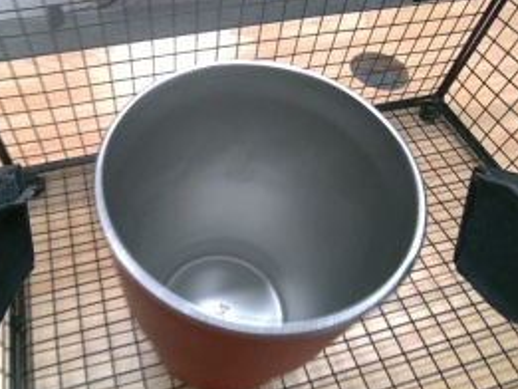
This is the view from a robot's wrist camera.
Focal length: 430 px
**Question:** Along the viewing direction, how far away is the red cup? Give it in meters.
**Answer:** approximately 0.104 metres

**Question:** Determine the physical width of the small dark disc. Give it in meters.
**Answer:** approximately 0.048 metres

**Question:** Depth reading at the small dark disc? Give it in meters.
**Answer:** approximately 0.367 metres

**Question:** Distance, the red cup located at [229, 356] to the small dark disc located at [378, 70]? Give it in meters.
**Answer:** approximately 0.329 metres

